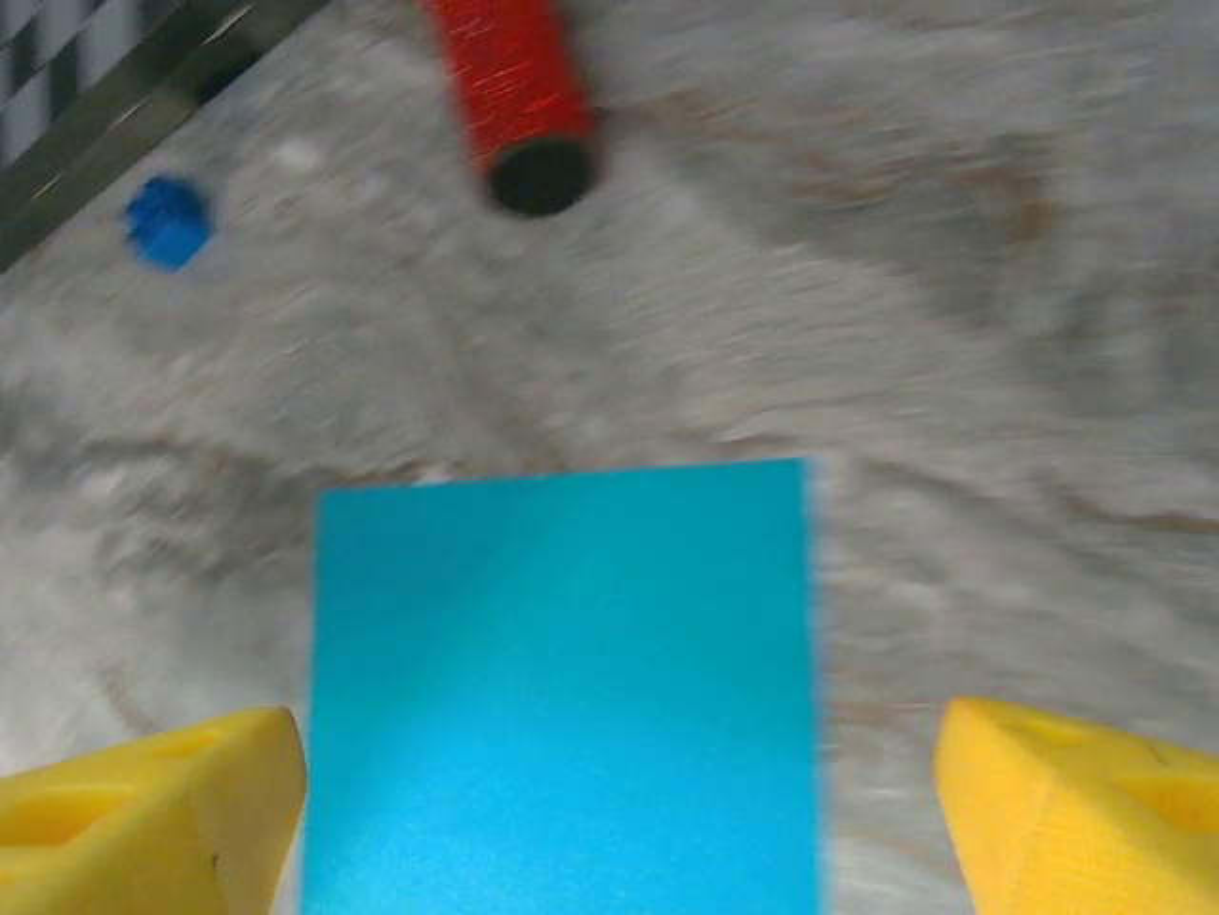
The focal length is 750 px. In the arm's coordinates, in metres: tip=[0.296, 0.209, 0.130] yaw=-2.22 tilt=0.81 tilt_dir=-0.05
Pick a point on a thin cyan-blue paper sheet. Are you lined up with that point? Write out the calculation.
Thin cyan-blue paper sheet: at (564, 713)
Going straight down, the gripper lands at: (848, 668)
Error right in the picture ≈ -0.086 m
Error up in the picture ≈ -0.015 m
Picture right, in the arm's axes = (cos(yaw), sin(yaw)) = (cos(-2.22), sin(-2.22)) = (-0.605, -0.797)
Picture up, in the arm's axes = (-sin(yaw), cos(yaw)) = (0.797, -0.605)
Move = error right * picture right + error up * picture up = -0.086 * (-0.605, -0.797) + (-0.015) * (0.797, -0.605) = (0.040, 0.078) m
Target = tip + move = (0.296, 0.209) + (0.040, 0.078) = (0.336, 0.287) m
Length of the move = sqrt(0.040^2 + 0.078^2) = 0.088 m
Lined up (within 0.02 m)? 0.088 >= 0.02, so no
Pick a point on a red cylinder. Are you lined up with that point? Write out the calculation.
Red cylinder: at (522, 105)
Going straight down, the gripper lands at: (848, 668)
Error right in the picture ≈ -0.071 m
Error up in the picture ≈ 0.165 m
Picture right, in the arm's axes = (cos(yaw), sin(yaw)) = (cos(-2.22), sin(-2.22)) = (-0.605, -0.797)
Picture up, in the arm's axes = (-sin(yaw), cos(yaw)) = (0.797, -0.605)
Move = error right * picture right + error up * picture up = -0.071 * (-0.605, -0.797) + 0.165 * (0.797, -0.605) = (0.174, -0.043) m
Target = tip + move = (0.296, 0.209) + (0.174, -0.043) = (0.470, 0.166) m
Length of the move = sqrt(0.174^2 + (-0.043)^2) = 0.179 m
Lined up (within 0.02 m)? 0.179 >= 0.02, so no
